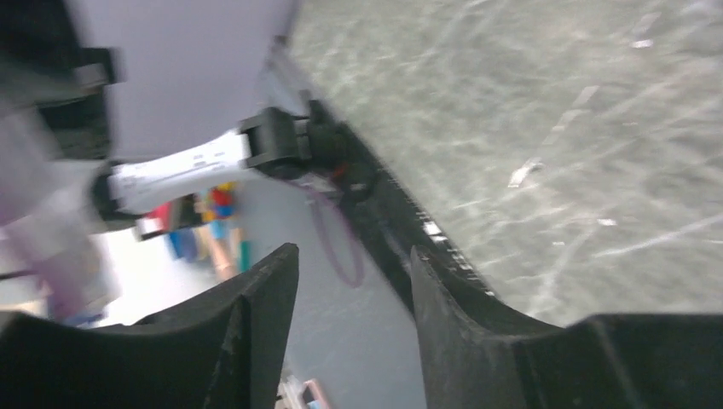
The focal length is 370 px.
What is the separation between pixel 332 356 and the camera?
63.6cm

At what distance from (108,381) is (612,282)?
0.36 m

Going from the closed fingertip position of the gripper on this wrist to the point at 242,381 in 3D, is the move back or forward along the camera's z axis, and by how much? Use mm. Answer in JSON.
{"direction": "back", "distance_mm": 67}

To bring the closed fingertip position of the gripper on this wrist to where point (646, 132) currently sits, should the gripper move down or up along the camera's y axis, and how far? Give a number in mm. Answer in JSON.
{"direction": "up", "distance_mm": 74}

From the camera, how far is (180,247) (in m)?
2.74

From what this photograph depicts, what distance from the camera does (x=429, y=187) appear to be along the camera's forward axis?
1.496 ft

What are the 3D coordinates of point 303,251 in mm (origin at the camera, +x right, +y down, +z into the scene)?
(-119, 91, 687)

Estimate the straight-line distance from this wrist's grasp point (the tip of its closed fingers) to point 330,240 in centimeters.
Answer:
47.5

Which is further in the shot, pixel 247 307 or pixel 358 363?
pixel 358 363

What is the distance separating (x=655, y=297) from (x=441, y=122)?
26.4 cm

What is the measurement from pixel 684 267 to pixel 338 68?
48.8cm

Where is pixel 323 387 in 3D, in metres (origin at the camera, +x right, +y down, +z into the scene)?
(-0.081, 0.333, 0.665)

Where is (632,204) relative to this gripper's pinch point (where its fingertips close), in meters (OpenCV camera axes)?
(0.220, -0.017, 0.148)

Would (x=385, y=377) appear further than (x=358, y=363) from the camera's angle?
No

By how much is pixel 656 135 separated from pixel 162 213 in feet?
4.87

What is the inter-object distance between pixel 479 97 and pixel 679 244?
21.9 centimetres

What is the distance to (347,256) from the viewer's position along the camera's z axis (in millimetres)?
585

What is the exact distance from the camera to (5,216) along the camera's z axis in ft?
0.39

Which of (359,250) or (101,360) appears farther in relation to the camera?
(359,250)

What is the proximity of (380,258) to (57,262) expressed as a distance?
41.3cm

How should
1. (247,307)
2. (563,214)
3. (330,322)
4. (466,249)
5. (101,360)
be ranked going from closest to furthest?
(101,360)
(247,307)
(563,214)
(466,249)
(330,322)

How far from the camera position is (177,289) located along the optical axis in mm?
2647

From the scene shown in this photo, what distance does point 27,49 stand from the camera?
0.521ft

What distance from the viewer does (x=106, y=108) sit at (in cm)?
30.1

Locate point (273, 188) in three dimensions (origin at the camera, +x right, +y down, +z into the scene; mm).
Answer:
(-196, -29, 763)

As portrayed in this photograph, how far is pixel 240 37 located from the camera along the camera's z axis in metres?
0.68

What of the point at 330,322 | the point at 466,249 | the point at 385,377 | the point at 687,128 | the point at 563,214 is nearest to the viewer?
the point at 687,128
